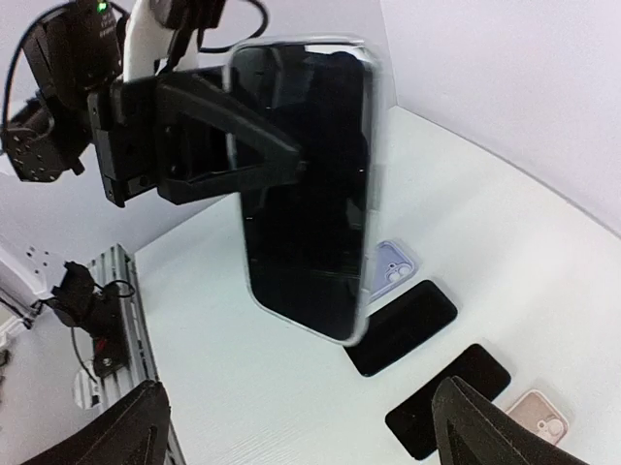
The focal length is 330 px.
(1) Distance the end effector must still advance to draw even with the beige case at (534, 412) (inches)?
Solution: 3.7 in
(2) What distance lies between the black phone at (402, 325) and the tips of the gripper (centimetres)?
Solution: 33.7 cm
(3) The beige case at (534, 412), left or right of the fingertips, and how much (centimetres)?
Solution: Right 26.1 cm
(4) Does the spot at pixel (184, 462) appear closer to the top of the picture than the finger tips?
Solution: No
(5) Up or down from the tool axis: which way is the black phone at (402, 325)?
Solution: Down
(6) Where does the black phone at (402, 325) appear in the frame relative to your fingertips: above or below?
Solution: Above
